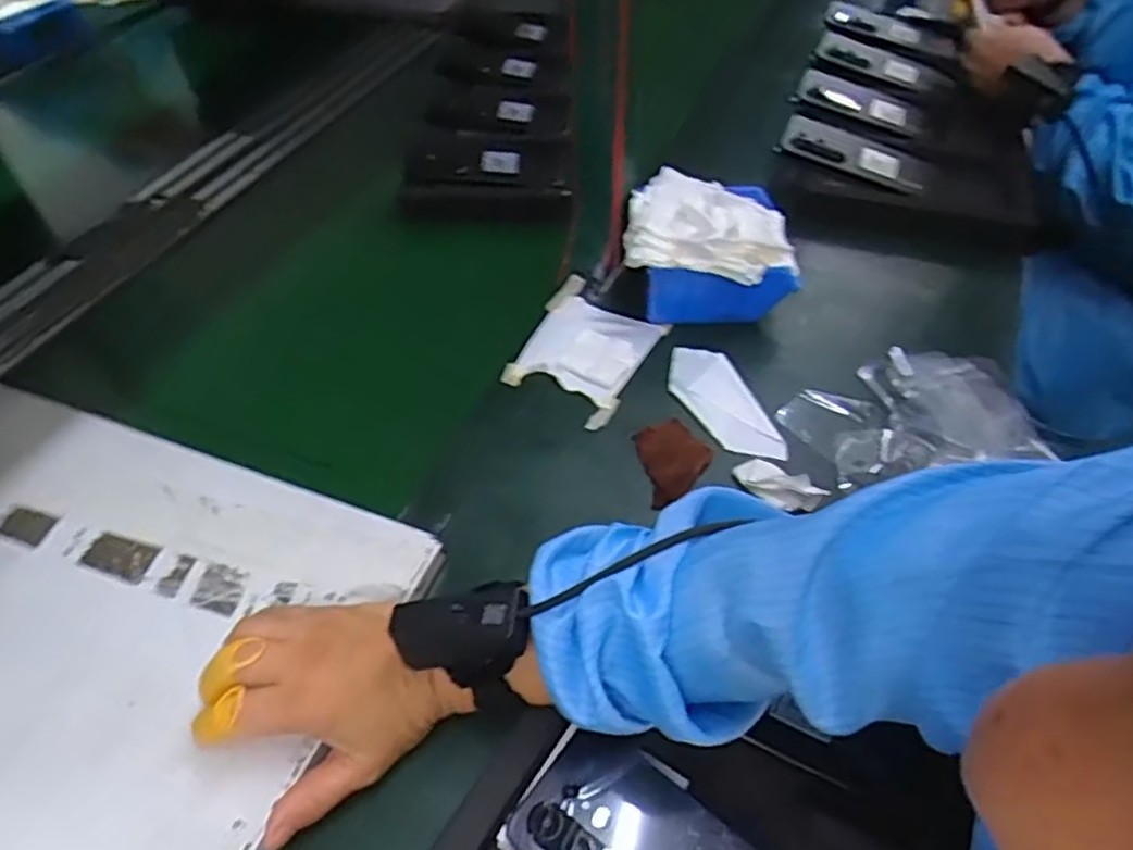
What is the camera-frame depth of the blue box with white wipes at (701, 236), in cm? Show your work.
Opposite edges: (625, 254), (794, 255)
True span across the line of sight ≈ 15.0 cm
Span in pixels = sqrt((794 - 625)^2 + (255 - 254)^2) = 169 px
Focal length ≈ 770 px
Distance from the camera = focal length * true span / span in pixels = 770 * 15.0 / 169 = 68.3 cm
